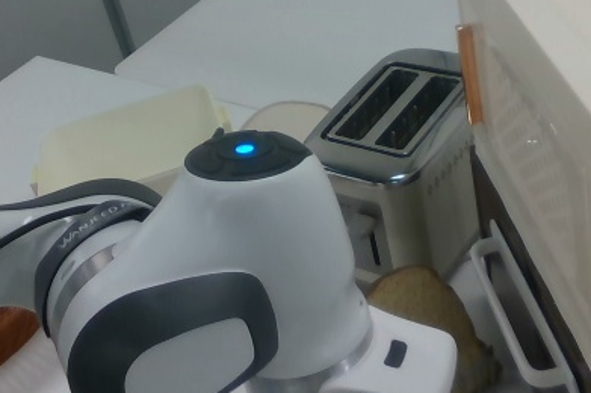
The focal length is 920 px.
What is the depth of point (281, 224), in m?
0.486
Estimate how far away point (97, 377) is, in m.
0.467
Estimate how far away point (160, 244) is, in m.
0.483
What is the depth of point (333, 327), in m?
0.522
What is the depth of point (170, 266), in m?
0.478
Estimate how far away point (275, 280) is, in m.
0.494
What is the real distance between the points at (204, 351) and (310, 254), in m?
0.076
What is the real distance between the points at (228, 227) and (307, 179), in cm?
5.0
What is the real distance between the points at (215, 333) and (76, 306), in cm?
7.6
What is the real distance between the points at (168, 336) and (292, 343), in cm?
8.5
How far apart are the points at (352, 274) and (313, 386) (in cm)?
6.7
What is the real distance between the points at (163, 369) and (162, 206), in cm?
8.6
